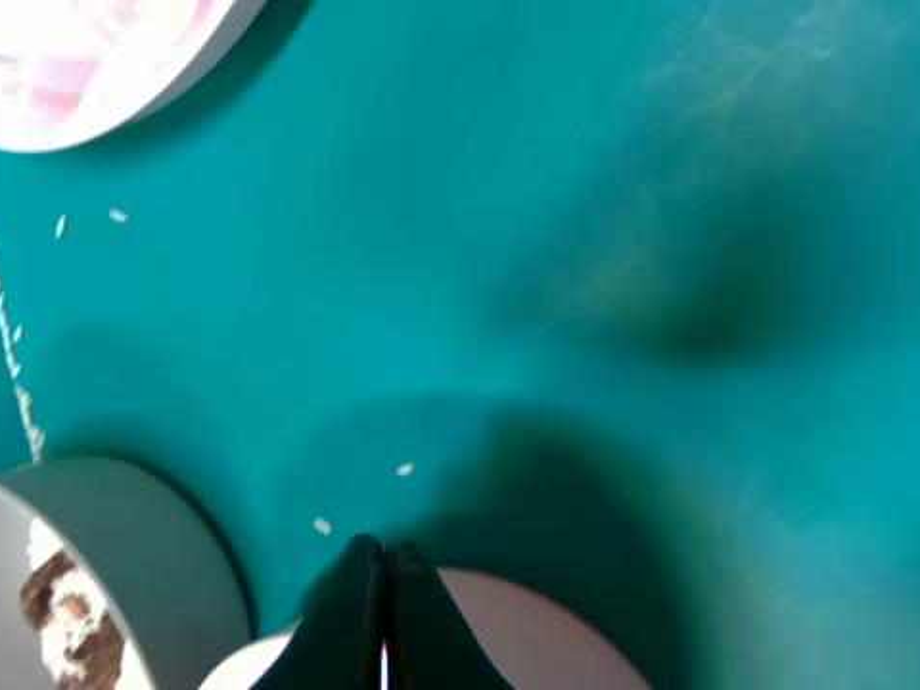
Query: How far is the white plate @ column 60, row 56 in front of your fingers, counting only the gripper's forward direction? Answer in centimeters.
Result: 11.4 cm.
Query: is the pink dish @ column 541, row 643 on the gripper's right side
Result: yes
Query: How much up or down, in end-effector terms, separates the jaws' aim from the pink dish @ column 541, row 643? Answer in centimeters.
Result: Roughly 4.4 cm down.
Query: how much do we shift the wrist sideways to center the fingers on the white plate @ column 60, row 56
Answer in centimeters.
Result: It's 8.8 cm to the left.
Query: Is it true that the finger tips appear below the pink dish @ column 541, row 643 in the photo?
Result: No.
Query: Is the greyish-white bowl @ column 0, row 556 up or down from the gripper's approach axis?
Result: It's down.
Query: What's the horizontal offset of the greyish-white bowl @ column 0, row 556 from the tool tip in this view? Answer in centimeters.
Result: Should be 12.7 cm to the left.
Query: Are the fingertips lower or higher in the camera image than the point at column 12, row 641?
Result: In the camera image, the fingertips appear higher than the point at column 12, row 641.
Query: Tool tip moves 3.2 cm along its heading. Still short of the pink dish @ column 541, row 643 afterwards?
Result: no
